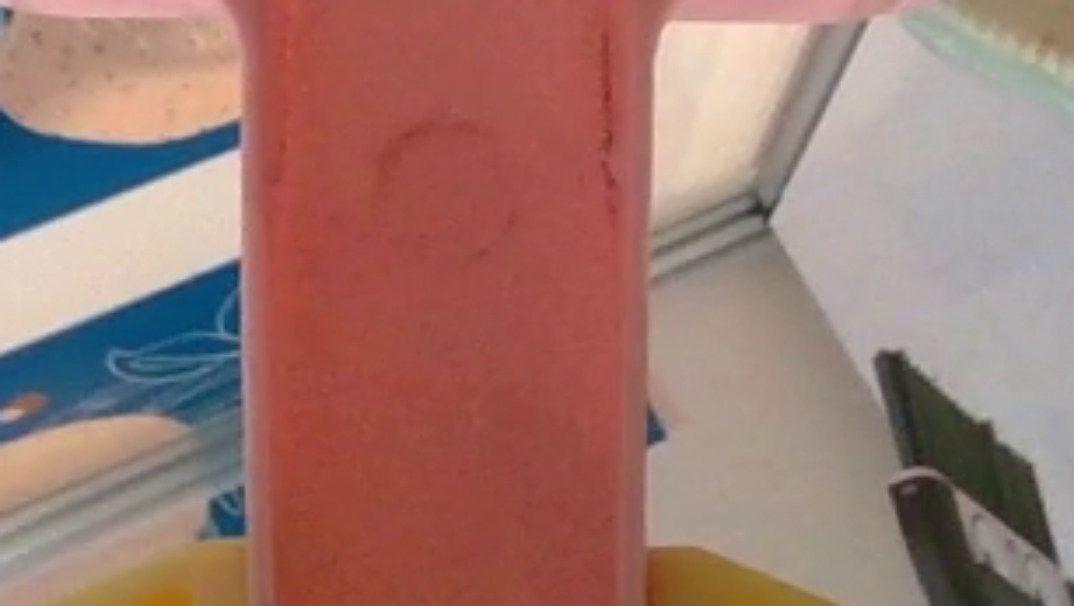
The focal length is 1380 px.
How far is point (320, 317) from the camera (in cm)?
8.5
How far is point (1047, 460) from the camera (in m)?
0.77
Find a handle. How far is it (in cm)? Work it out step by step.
Location: (453, 117)
Edges: (250, 460), (641, 460)
Span in pixels = 641 - 250 = 391 px
Actual span ~ 2.4 cm
Distance from the camera = focal length * actual span / span in pixels = 1380 * 2.4 / 391 = 8.5 cm
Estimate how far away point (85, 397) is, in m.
0.86
